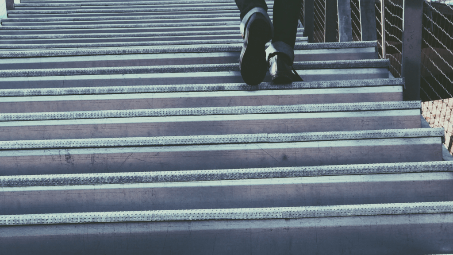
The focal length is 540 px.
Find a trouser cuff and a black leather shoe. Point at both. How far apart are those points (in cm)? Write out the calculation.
Trouser cuff: at (280, 50), depth: about 222.7 cm
Black leather shoe: at (255, 45), depth: about 210.6 cm
Gap across the image: about 11.4 cm
Depth gap = 222.7 - 210.6 = 12.1 cm
Total distance = sqrt(gap across the image^2 + depth gap^2) = sqrt(11.4^2 + 12.1^2) = 16.6 cm
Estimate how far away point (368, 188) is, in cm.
185.6
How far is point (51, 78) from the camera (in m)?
2.44
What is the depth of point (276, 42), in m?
2.26
